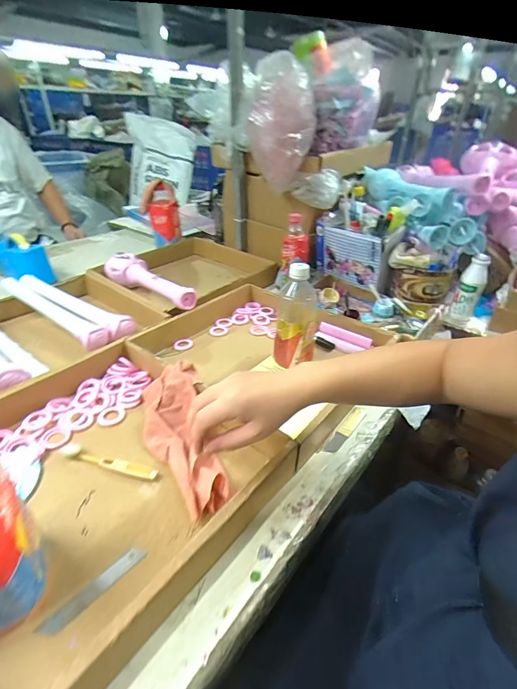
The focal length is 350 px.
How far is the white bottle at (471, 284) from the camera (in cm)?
78.0
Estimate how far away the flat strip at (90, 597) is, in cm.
33.3
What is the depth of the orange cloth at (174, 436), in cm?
46.9
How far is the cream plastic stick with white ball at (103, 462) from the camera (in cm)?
45.2
